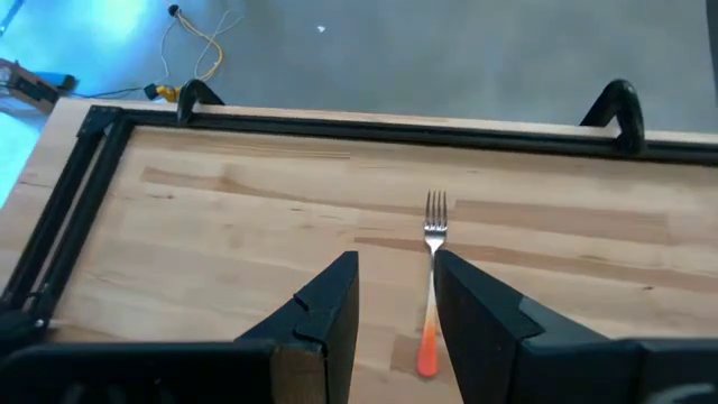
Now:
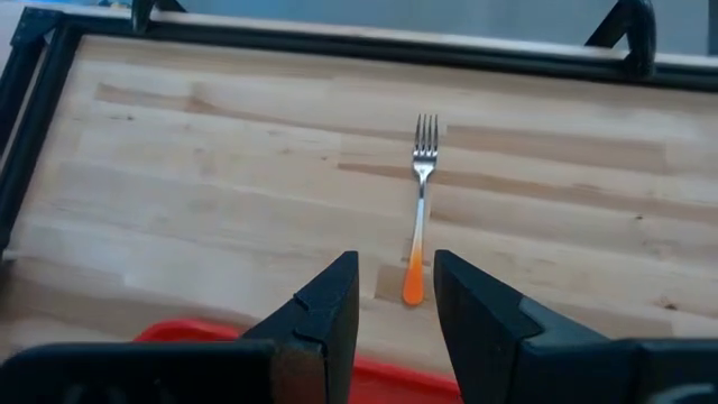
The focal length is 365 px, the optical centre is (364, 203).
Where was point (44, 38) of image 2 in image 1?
[104, 130]
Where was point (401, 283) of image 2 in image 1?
[415, 354]
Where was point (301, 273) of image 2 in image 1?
hidden
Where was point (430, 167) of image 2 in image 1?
[440, 240]
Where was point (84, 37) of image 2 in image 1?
[136, 128]
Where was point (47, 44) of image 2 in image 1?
[106, 135]
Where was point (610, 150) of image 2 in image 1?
[613, 222]
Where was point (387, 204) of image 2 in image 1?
[401, 276]
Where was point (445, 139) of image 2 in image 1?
[454, 214]
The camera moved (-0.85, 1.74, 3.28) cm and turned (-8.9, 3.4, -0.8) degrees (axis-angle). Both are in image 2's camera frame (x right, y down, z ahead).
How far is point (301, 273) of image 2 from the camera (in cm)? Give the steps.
In image 1: hidden, so can't triangulate
Depth by eye ≈ 40.5 cm
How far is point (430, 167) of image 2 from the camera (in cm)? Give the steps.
In image 1: (440, 240)
Lens distortion: small
With the camera's turn undone = (440, 240) rotated by (8.9, -3.4, 0.8) degrees = (417, 184)
Shift in y = 184 - 167 = 17 px
Pixels from centre = 184 - 203 = -19 px
Depth = (focal length × move down - pixels from centre × move ahead) / shift = (365 × 1.74 - (-19) × 3.28) / 17 = (635.1 - (-62.32)) / 17 = 697.42 / 17 = 41.0 cm
